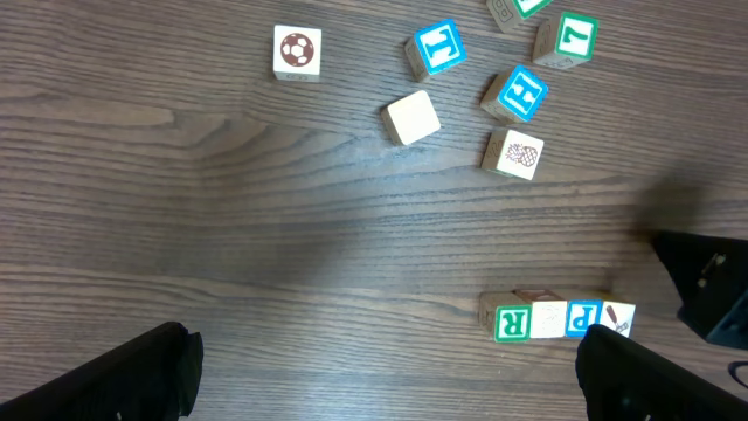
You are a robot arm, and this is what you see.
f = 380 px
> A tool is carried from the plain block at pixel column 411, row 117 straight over to the soccer-ball block at pixel column 297, row 53. Does it head right or left in the picture?
left
> In the camera's image, would moving the patterned block at pixel column 513, row 152 straight to the right head it toward the soccer-ball block at pixel column 297, row 53?
no
> To tow the patterned block at pixel column 513, row 152 toward the nearer side edge of the picture, do you pull it left?
no
